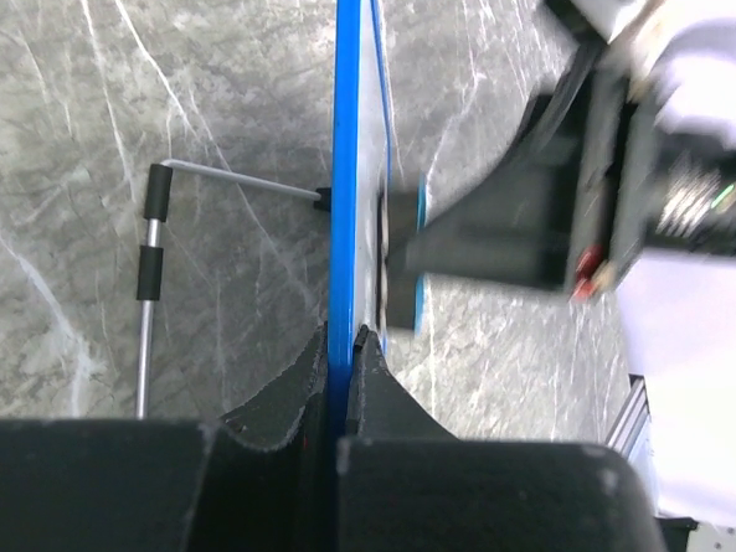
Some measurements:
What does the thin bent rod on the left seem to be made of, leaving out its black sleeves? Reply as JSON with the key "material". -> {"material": "metal"}
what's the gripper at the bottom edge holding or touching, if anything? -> thin upright panel with a blue edge
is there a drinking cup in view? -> No, there's no cup in view.
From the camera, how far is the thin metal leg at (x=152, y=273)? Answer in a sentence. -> By my estimate, the thin metal leg at (x=152, y=273) is 23.4 cm from the camera.
